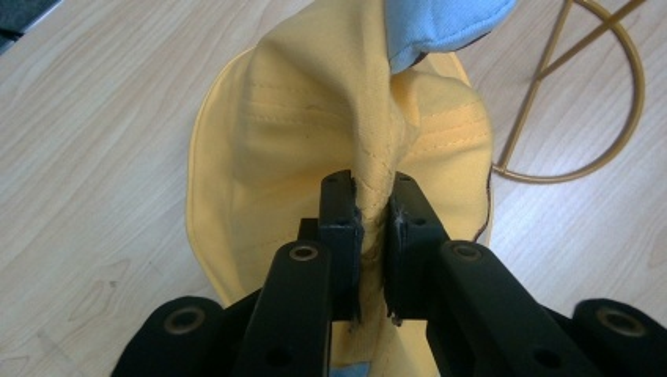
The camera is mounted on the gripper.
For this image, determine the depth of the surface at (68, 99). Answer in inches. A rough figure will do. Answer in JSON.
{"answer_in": 11}
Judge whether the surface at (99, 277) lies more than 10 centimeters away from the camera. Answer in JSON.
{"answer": true}
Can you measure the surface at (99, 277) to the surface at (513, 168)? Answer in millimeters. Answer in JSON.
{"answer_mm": 321}
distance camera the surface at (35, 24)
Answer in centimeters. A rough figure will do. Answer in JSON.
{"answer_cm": 28}
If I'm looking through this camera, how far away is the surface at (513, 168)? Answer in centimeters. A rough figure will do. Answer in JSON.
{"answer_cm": 25}
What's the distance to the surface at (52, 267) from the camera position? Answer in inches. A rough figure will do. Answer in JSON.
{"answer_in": 10}
